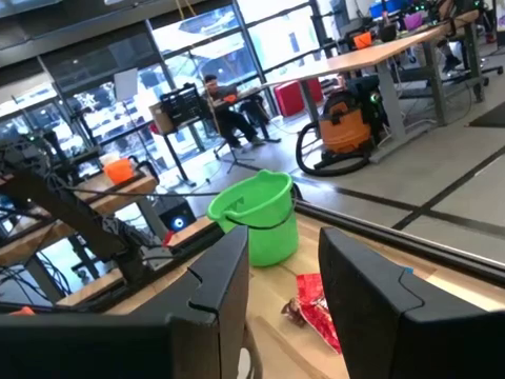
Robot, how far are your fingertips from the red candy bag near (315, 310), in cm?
37.9 centimeters
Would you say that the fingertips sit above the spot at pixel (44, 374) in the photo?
yes
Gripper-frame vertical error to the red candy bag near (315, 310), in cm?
down: 25.6 centimeters
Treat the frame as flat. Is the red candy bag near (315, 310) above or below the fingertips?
below
